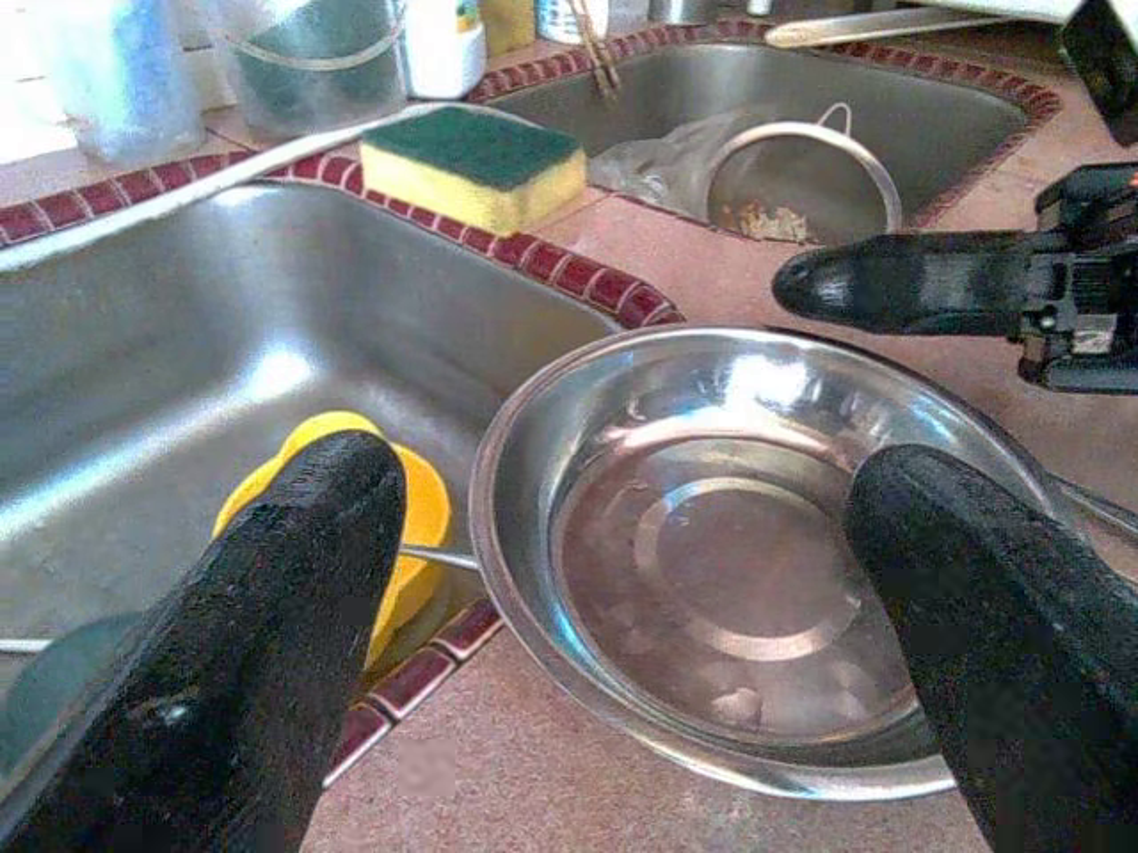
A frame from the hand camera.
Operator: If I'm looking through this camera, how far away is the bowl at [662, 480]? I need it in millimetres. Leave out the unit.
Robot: 218
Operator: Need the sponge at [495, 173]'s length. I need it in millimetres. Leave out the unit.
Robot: 108
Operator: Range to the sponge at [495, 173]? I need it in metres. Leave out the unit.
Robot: 0.333
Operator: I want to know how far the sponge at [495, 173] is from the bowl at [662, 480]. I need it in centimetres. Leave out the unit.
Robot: 18.7
